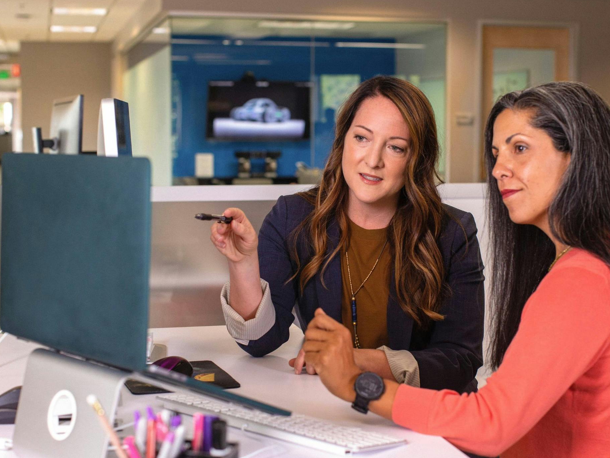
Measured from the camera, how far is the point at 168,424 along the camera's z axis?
2.75 ft

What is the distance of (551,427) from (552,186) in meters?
0.41

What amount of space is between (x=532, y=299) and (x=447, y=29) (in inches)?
273

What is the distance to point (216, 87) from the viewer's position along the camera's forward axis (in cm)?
769

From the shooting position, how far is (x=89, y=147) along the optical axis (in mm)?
12821

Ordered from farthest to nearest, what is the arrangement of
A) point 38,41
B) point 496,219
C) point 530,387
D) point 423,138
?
point 38,41 > point 423,138 > point 496,219 > point 530,387

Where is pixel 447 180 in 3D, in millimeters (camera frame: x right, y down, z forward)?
(1471, -501, 7747)

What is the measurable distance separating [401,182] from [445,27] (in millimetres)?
6272

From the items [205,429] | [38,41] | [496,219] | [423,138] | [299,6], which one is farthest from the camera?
[38,41]

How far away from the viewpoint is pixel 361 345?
187 cm

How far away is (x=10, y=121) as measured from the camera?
100ft

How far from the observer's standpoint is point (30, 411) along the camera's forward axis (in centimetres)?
110

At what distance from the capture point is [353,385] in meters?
1.23

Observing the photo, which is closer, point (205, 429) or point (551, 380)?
point (205, 429)

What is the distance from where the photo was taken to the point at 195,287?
2894mm

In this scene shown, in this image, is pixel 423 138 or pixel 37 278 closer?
pixel 37 278

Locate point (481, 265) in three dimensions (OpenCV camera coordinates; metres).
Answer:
(0.44, 0.09, 1.86)

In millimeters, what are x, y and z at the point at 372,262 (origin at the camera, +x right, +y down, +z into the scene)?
(171, 86, 1900)

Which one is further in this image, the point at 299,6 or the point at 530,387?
the point at 299,6

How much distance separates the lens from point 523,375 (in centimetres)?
109

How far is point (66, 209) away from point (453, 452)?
68 cm

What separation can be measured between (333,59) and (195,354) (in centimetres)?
636

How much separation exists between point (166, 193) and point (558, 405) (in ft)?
6.11
